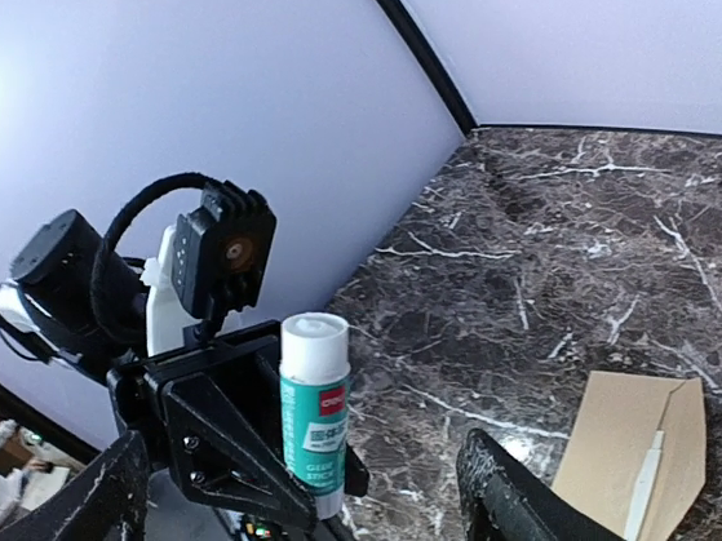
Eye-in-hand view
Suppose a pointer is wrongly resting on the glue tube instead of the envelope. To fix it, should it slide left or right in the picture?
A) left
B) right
B)
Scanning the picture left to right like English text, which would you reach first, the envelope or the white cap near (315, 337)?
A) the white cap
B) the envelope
A)
